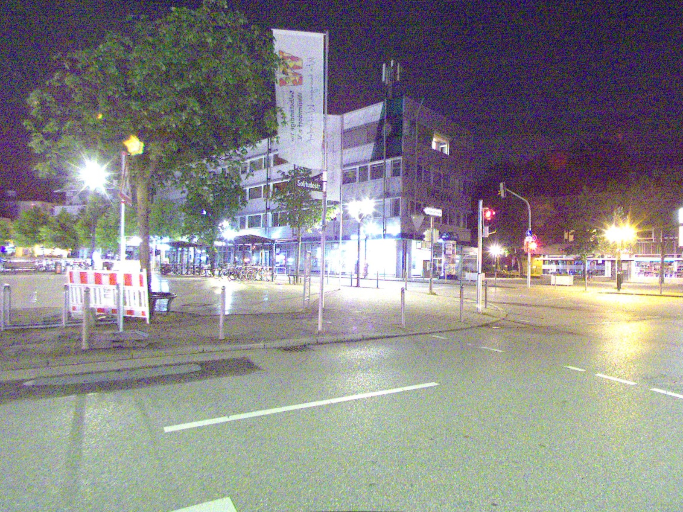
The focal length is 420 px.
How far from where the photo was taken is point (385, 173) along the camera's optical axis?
39.4m

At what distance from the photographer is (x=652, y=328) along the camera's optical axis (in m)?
9.37

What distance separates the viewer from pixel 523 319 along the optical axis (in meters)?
11.1

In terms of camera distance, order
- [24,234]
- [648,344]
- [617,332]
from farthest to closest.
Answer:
[24,234] > [617,332] > [648,344]

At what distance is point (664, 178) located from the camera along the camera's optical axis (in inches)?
1475

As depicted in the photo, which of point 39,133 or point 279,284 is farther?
point 279,284

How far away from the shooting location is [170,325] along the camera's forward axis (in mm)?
8458

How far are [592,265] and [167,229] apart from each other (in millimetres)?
47672

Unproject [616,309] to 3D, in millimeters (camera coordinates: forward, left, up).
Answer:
(14056, -9451, -1752)

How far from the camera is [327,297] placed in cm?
1464

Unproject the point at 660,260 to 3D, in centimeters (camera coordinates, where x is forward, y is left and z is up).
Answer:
(4928, -3860, -51)

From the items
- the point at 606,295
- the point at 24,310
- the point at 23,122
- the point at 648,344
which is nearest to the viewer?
the point at 648,344

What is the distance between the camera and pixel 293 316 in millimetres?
10189

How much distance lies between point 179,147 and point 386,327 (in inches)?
246

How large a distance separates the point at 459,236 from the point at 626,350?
131 ft

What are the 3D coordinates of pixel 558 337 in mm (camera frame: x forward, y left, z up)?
(8231, -4336, -1567)

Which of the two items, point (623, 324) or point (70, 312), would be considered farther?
point (623, 324)

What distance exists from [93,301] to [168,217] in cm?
3194

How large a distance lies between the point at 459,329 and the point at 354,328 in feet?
7.97

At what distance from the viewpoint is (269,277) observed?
83.6 ft

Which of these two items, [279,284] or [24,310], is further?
[279,284]

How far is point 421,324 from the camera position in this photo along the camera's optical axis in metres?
9.63

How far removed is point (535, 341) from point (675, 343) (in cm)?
260
